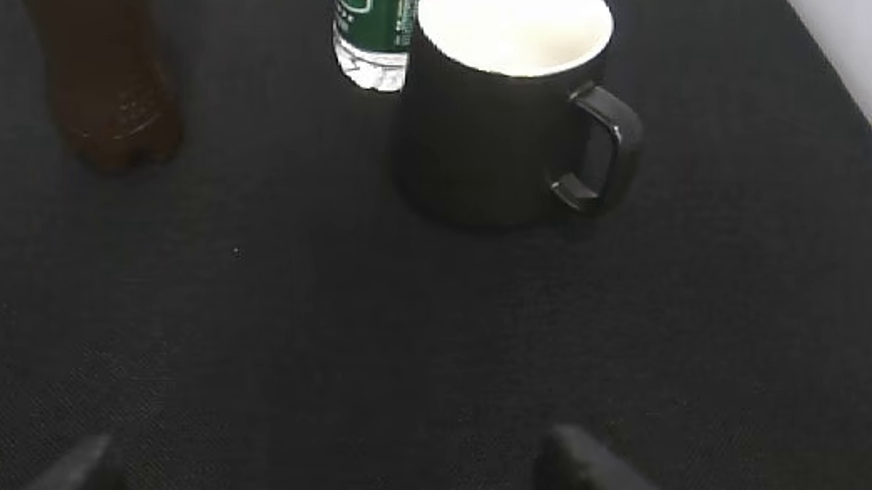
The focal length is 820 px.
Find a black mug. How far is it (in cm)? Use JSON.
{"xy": [506, 94], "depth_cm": 33.7}
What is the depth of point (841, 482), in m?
0.312
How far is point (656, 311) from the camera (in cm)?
35.9
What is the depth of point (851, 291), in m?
0.366
